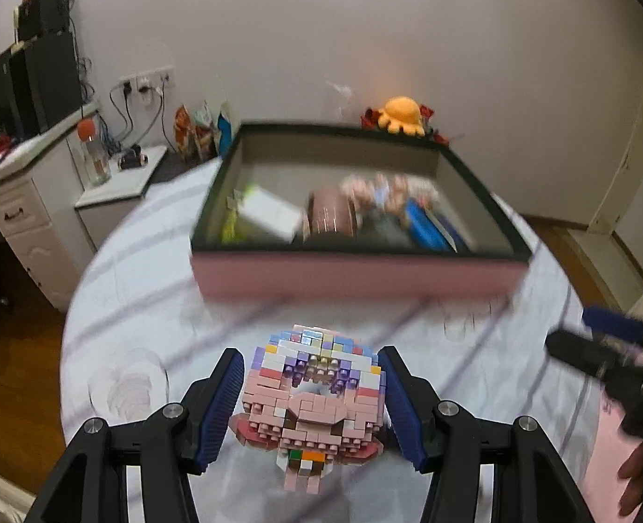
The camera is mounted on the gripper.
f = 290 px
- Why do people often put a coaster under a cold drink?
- A coaster catches the moisture that forms on the glass so it doesn't mark the table.
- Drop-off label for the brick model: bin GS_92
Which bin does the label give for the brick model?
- The label gives bin GS_92.
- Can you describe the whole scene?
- A black gripper with blue pads is positioned around a mostly pink model built from small bricks. Behind it, an open box holding assorted items sits on a round table, with an orange toy near the box's back edge. A pale wall, a white cabinet and some cables are in the background.
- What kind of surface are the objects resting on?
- They are resting on a round table with a white, marble-patterned top.
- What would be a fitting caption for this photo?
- A robot gripper closes in on a colourful model made of small building bricks.
- The pink box at (356, 276) and the surface at (453, 107): which one is nearer to the camera?
- Should be the pink box at (356, 276).
